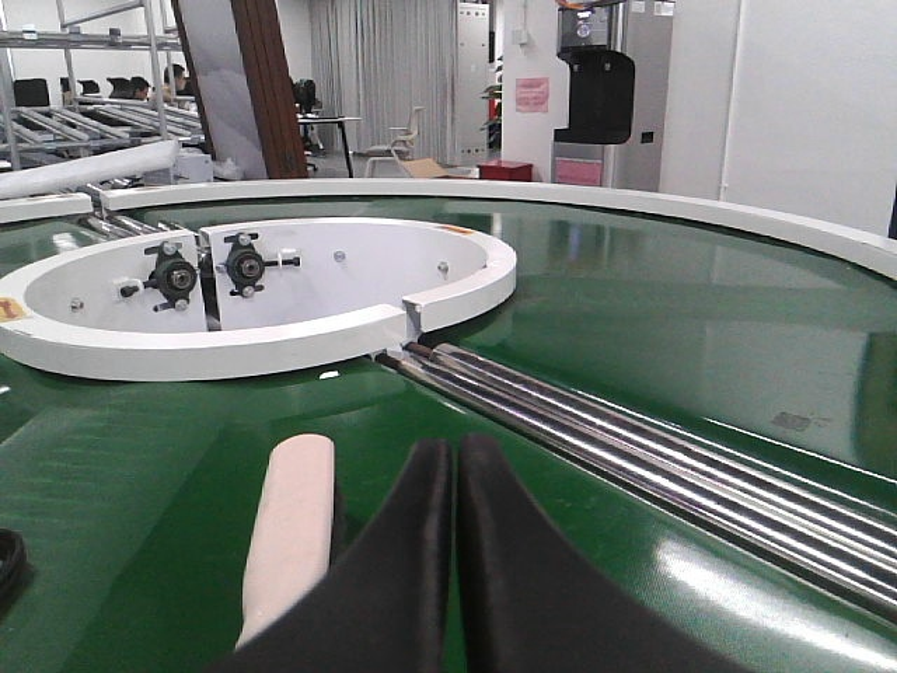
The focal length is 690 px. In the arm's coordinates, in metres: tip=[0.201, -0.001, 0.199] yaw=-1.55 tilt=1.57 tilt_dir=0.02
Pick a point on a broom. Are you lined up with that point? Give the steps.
Broom: pixel (288, 539)
Spot straight below the gripper: (450, 486)
Offset right in the image: about -0.071 m
Offset up in the image: about 0.159 m, ignoring height (the point only appears below the landing spot because of the viewpoint)
Image right, in the arm's axes = (cos(yaw), sin(yaw)) = (cos(-1.55), sin(-1.55)) = (0.021, -1.000)
Image up, in the arm's axes = (-sin(yaw), cos(yaw)) = (1.000, 0.021)
Move = offset right * image right + offset up * image up = -0.071 * (0.021, -1.000) + 0.159 * (1.000, 0.021) = (0.158, 0.074) m
Target = tip + move = (0.201, -0.001) + (0.158, 0.074) = (0.359, 0.073) m
Distance to move = sqrt(0.158^2 + 0.074^2) = 0.174 m
Lined up (within 0.02 m)? 0.174 >= 0.02, so no
